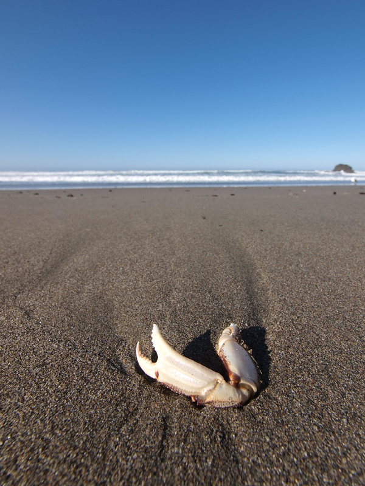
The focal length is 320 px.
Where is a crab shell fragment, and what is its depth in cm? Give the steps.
Position in the image: (202, 375)
Edges: (137, 359), (259, 381)
Span in pixels = sqrt((259 - 137)^2 + (381 - 359)^2) = 124 px
Actual span: about 12.0 cm
Distance from the camera = focal length * actual span / span in pixels = 320 * 12.0 / 124 = 31.0 cm
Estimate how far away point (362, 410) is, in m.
0.30
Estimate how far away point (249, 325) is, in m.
0.43
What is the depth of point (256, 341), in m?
0.40
